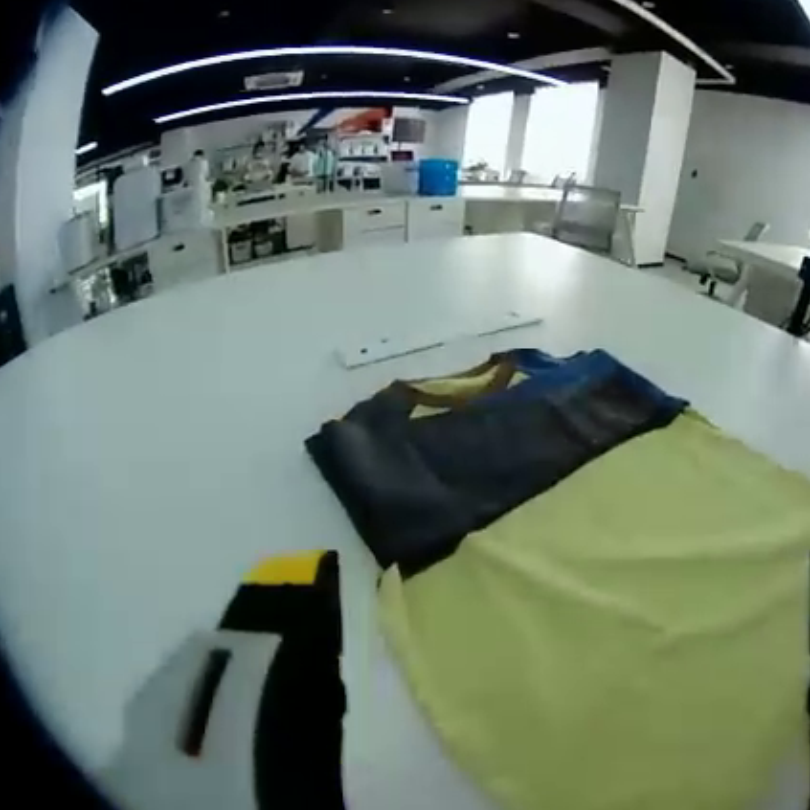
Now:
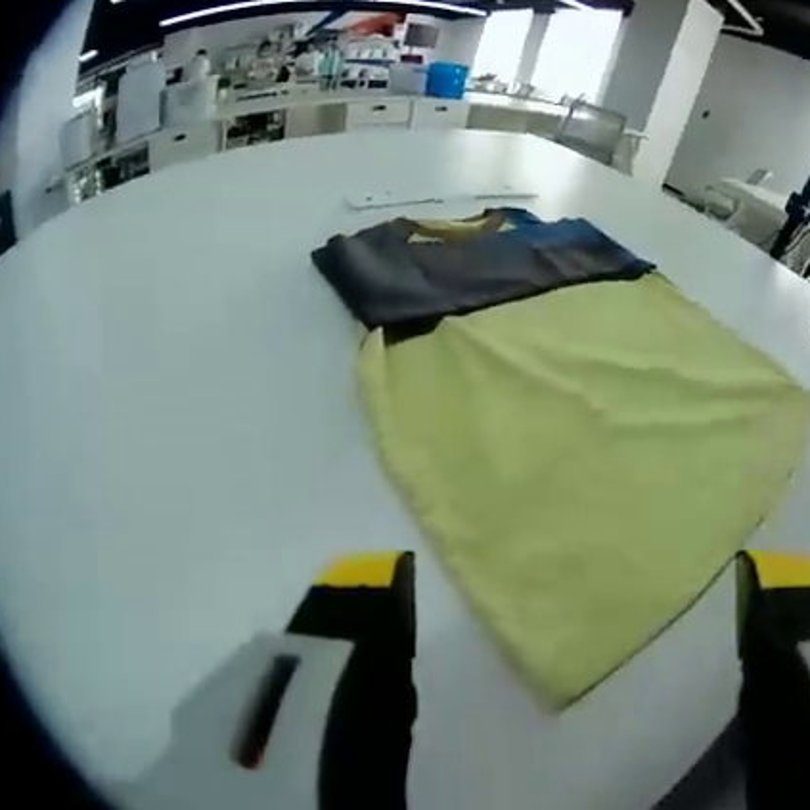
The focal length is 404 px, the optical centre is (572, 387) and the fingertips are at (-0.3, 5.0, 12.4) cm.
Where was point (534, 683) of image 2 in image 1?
out of view
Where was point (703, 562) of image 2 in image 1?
[766, 766]
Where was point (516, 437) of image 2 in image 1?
[564, 683]
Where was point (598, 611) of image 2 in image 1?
out of view
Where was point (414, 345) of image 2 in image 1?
[435, 574]
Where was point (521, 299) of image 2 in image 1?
[547, 489]
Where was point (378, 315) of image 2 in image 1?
[390, 545]
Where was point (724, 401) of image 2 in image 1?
[781, 566]
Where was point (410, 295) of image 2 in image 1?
[423, 509]
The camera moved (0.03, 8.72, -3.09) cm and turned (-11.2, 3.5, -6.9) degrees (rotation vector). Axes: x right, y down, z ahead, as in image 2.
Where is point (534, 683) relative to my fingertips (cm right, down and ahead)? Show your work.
Same point in image 1: out of view, so can't triangulate
Depth by eye ~ 13.0 cm
Right of the camera ~ -1.5 cm
Down from the camera ~ 11.9 cm
Offset = (right, down, depth) - fingertips = (-1.5, 11.9, 13.0) - (-0.3, 5.0, 12.4) = (-1.2, 6.9, 0.6) cm
If I closed now, would that point be between the fingertips? no
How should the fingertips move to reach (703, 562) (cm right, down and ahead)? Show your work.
Same point in image 1: (766, 766)
Lens distortion: too large to triangulate
Depth by eye ~ 19.6 cm
Right of the camera ~ 7.1 cm
Down from the camera ~ 9.4 cm
Offset = (right, down, depth) - fingertips = (7.1, 9.4, 19.6) - (-0.3, 5.0, 12.4) = (7.4, 4.4, 7.2) cm
If I closed now, would that point be between the fingertips? no
